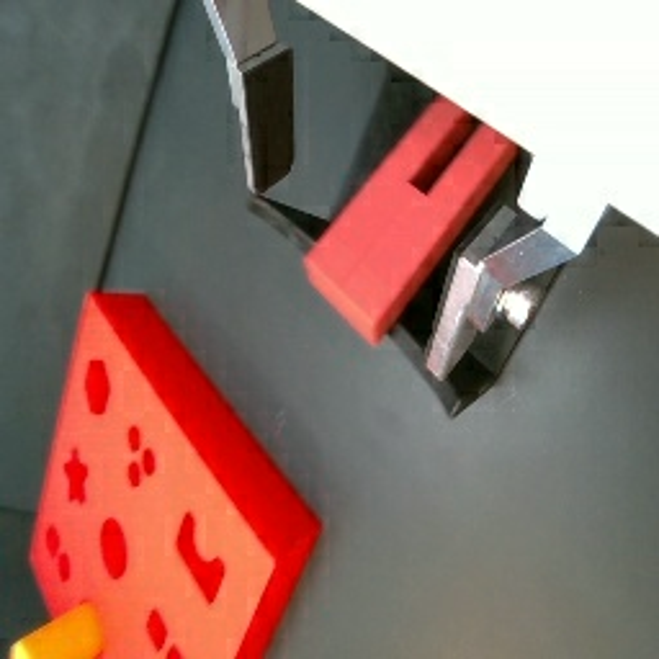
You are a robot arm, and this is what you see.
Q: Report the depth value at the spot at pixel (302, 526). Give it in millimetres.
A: About 255 mm.
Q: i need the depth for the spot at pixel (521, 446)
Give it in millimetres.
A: About 200 mm.
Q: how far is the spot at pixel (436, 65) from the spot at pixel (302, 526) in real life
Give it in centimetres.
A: About 22.3 cm.
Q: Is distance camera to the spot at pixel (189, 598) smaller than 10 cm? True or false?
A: False.
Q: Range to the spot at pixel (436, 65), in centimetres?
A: About 7.8 cm.
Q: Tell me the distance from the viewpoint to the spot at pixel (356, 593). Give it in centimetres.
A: About 25.2 cm.
